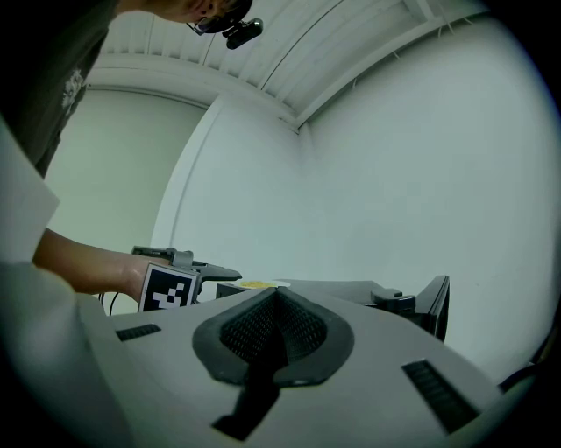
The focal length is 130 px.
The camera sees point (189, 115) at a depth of 36in.
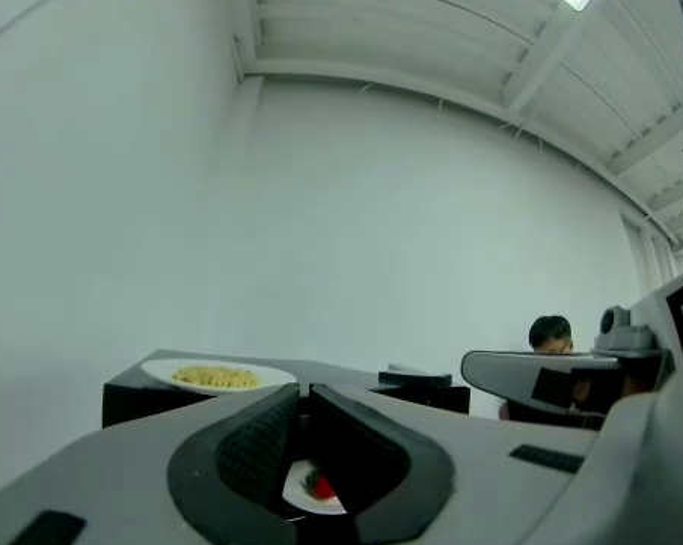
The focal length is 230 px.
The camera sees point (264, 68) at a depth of 44in.
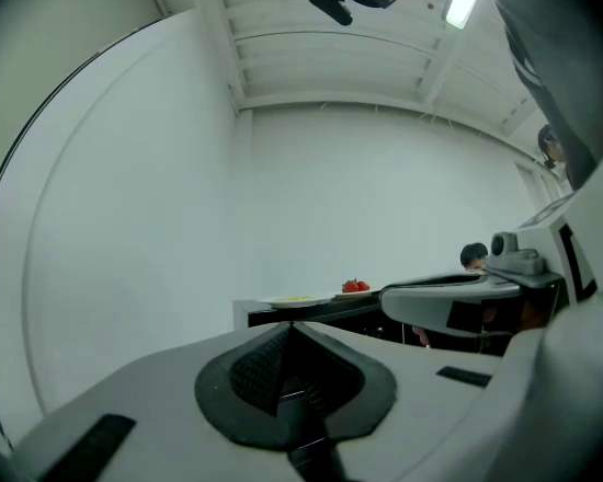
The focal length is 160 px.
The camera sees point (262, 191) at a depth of 44in.
